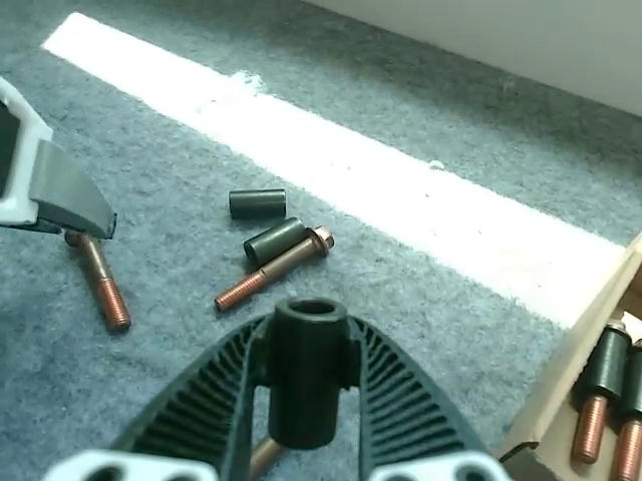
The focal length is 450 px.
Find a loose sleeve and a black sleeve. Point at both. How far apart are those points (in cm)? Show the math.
Loose sleeve: at (258, 203), depth ≈ 27.6 cm
Black sleeve: at (303, 385), depth ≈ 11.7 cm
Gap across the image ≈ 7.1 cm
Depth gap = 27.6 - 11.7 = 15.9 cm
Straight-line distance = √(gap across the image² + depth gap²) = √(7.1² + 15.9²) = 17.4 cm
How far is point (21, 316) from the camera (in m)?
0.231
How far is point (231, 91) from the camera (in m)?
0.377
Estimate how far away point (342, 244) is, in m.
0.277
